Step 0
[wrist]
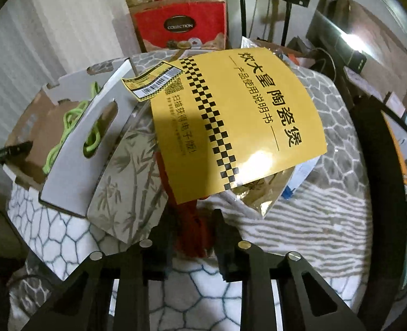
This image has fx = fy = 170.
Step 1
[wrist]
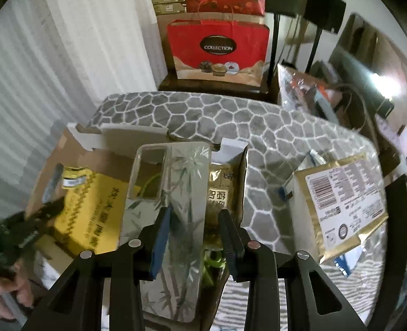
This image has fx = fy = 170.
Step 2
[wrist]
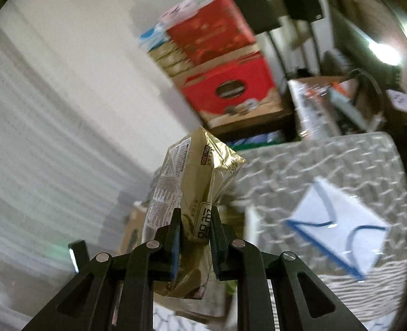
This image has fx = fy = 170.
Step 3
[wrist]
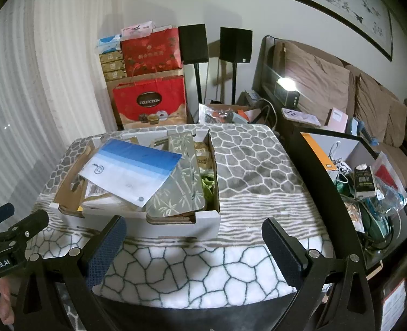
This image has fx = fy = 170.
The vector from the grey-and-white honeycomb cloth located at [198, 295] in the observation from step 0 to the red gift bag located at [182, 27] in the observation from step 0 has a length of 68.5 cm.
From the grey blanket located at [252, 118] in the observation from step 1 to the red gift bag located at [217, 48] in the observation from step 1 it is 37.0 cm.
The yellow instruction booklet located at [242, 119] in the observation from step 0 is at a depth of 10.6 cm.
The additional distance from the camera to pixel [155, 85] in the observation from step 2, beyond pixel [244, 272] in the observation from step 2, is 52.7 cm.
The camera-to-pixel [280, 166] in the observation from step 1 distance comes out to 20.0 cm.
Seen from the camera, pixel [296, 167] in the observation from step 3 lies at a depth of 31.9 cm.
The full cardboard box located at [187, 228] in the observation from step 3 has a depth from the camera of 17.8 cm.
